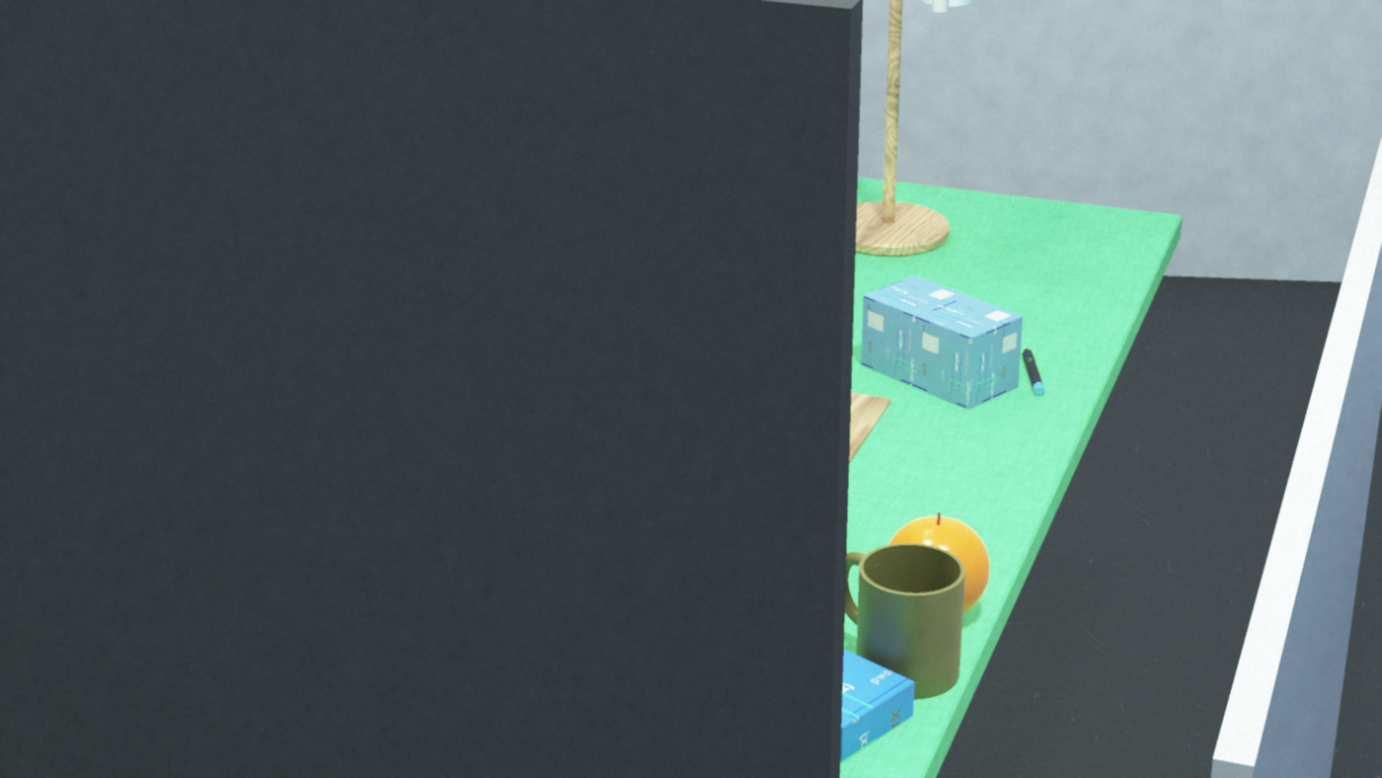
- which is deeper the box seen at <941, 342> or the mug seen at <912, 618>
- The box
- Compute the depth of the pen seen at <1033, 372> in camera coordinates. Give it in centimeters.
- Approx. 206cm
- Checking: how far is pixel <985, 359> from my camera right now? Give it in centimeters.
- Approx. 201cm
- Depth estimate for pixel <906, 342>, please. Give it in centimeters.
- Approx. 204cm
